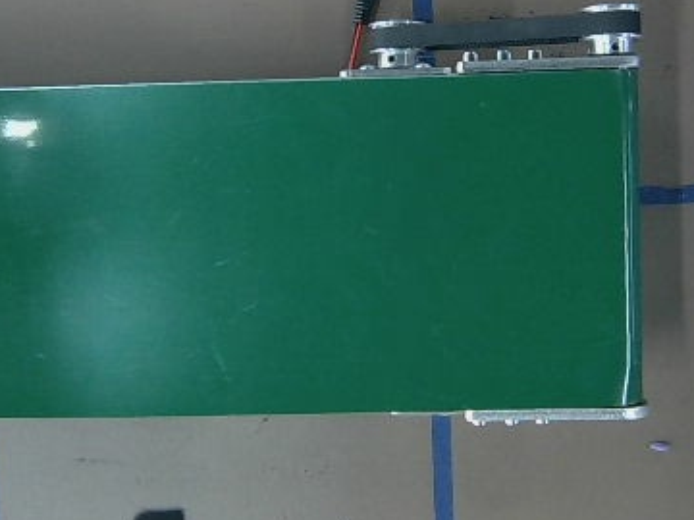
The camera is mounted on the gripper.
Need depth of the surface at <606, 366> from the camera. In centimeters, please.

Along the camera's viewing axis, the surface at <606, 366> is 39.3 cm out.

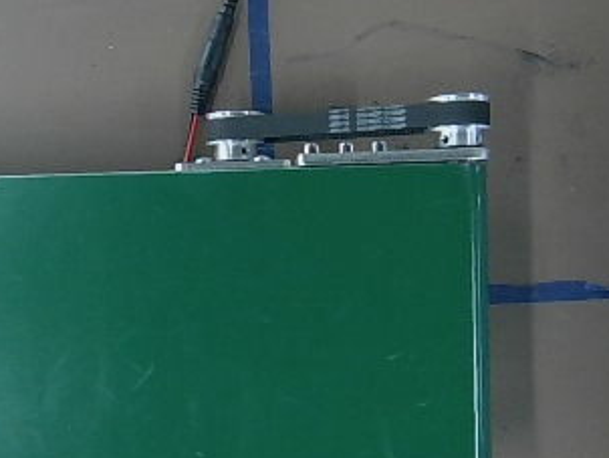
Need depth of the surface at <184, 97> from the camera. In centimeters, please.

Along the camera's viewing axis, the surface at <184, 97> is 46.1 cm out.

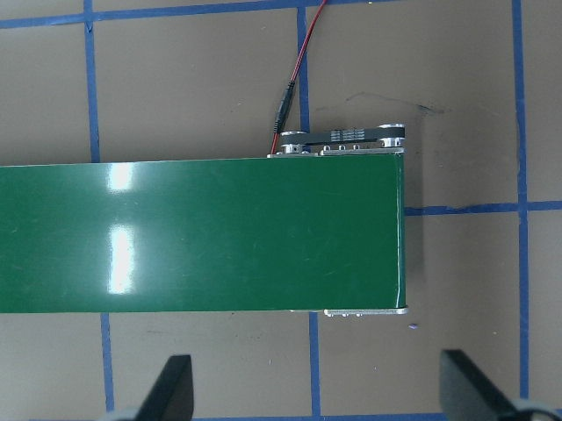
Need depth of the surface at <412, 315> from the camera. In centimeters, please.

Along the camera's viewing axis, the surface at <412, 315> is 46.6 cm out.

